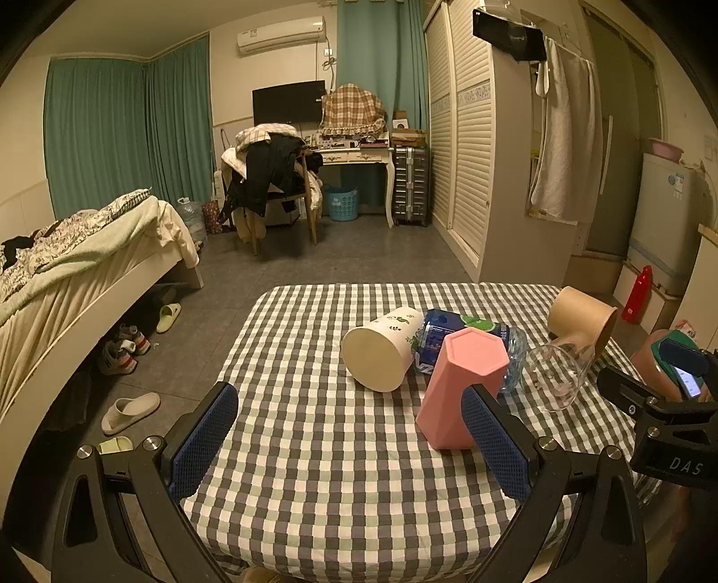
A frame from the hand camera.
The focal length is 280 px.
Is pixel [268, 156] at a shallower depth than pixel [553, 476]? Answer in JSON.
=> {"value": false}
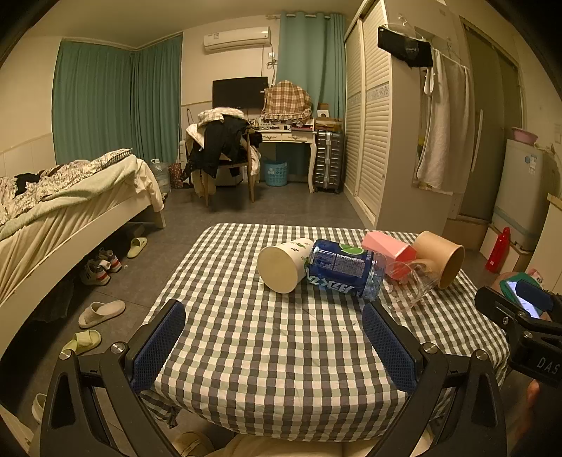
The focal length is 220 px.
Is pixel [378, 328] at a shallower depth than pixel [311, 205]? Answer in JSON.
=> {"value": true}
